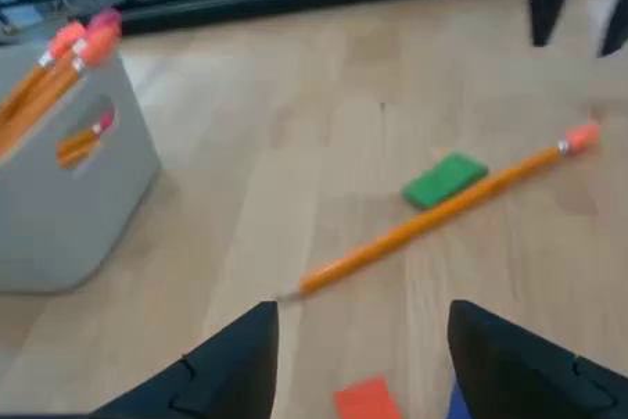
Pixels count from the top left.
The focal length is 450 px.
[request] Sorting the image centre and the orange pencil at (581, 136) by x ascending, which comes first, the centre or the object?
[reply] the centre
[request] Seen from the camera, is the motion right or left when the hand shifts sideways from where the orange pencil at (581, 136) is to where the green block at (458, 171) is?
[reply] left
[request] If I pad the canvas so the green block at (458, 171) ends up centred, which side needs no padding, right or left?
[reply] left
